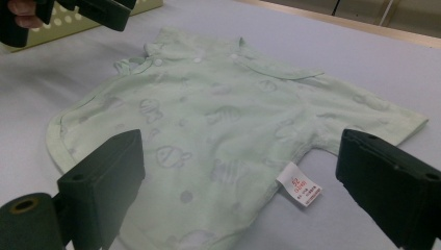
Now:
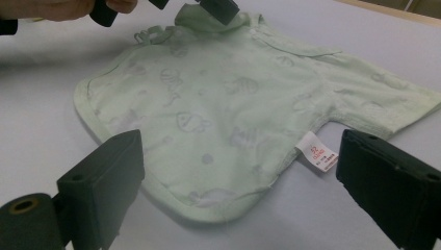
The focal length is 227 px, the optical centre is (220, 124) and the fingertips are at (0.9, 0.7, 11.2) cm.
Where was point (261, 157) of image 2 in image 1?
[241, 193]
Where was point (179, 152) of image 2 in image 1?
[158, 191]
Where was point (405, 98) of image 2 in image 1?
[387, 121]
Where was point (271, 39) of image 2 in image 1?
[254, 62]
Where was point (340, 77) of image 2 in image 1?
[323, 100]
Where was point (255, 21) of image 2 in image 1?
[236, 44]
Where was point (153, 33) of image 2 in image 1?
[133, 62]
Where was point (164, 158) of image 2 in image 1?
[142, 199]
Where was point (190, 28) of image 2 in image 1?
[171, 56]
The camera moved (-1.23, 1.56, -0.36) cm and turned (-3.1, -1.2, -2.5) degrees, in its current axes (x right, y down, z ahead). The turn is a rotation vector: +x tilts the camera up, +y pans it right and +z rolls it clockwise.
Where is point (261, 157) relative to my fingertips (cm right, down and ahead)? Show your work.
Same point in image 1: (241, 193)
Lens distortion: small
Without the rotation = (241, 193) rotated by (3.1, 1.2, 2.5) degrees = (243, 181)
Parallax in y = 181 - 157 = 24 px
Pixels from centre = 181 - 124 = 57 px
Depth = (focal length × move down - pixels from centre × move ahead) / parallax = (227 × 1.56 - 57 × (-0.36)) / 24 = (354.12 - (-20.52)) / 24 = 374.64 / 24 = 15.6 cm
Right of the camera = (x - centre x) × depth / focal length = (261 - 220) × 15.6 / 227 = 2.8 cm
Down from the camera = (y - centre y) × depth / focal length = (157 - 124) × 15.6 / 227 = 2.3 cm
From the fingertips = (right, down, depth) - fingertips = (2.8, 2.3, 15.6) - (0.9, 0.7, 11.2) = (1.9, 1.6, 4.4) cm
Between the fingers? no
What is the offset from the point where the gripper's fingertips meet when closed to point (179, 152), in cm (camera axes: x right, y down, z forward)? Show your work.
Same point in image 1: (158, 191)
Lens distortion: small
Without the rotation = (158, 191) rotated by (3.1, 1.2, 2.5) degrees = (161, 175)
Parallax in y = 175 - 152 = 23 px
Pixels from centre = 175 - 124 = 51 px
Depth = (focal length × move down - pixels from centre × move ahead) / parallax = (227 × 1.56 - 51 × (-0.36)) / 23 = (354.12 - (-18.36)) / 23 = 372.48 / 23 = 16.2 cm
Right of the camera = (x - centre x) × depth / focal length = (179 - 220) × 16.2 / 227 = -2.9 cm
Down from the camera = (y - centre y) × depth / focal length = (152 - 124) × 16.2 / 227 = 2.0 cm
From the fingertips = (right, down, depth) - fingertips = (-2.9, 2.0, 16.2) - (0.9, 0.7, 11.2) = (-3.8, 1.3, 5.0) cm
Between the fingers? no
